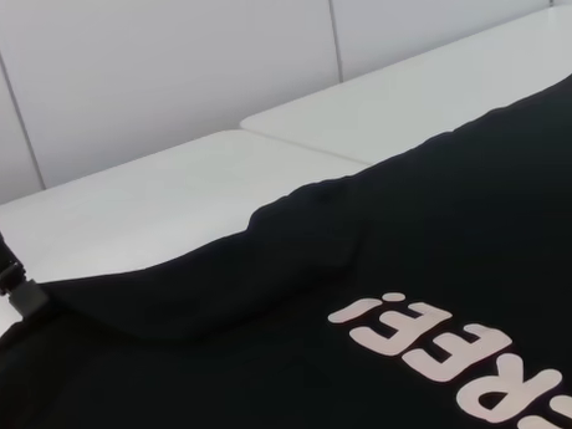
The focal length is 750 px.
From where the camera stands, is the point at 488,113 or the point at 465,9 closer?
the point at 488,113

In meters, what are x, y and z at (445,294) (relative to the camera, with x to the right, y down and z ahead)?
(0.096, 0.048, 0.448)

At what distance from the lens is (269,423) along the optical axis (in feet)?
1.21

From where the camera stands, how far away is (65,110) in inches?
33.10

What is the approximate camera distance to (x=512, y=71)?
87.8 cm

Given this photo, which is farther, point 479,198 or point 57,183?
point 57,183

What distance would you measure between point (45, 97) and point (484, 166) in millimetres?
479

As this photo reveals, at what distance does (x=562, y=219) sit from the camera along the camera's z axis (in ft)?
1.67

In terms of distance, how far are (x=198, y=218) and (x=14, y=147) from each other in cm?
29.0

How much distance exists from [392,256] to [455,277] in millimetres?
53

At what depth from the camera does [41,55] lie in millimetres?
814

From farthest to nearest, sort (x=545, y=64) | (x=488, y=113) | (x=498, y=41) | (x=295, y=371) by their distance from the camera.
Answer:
(x=498, y=41)
(x=545, y=64)
(x=488, y=113)
(x=295, y=371)

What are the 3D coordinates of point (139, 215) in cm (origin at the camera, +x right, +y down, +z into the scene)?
(-13.1, 0.1, 68.1)

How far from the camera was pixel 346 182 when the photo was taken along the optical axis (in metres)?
0.64

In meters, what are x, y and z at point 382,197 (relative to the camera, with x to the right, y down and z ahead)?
(0.077, -0.014, 0.598)

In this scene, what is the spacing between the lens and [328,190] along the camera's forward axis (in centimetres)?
62.4

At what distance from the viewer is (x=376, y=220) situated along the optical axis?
558 mm

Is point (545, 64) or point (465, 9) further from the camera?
point (465, 9)

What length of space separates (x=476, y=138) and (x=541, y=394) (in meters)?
0.37

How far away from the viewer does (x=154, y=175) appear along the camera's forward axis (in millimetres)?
777

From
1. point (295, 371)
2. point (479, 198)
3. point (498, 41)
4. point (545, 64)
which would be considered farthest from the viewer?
point (498, 41)

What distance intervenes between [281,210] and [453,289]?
0.613 feet

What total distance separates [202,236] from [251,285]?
0.407ft
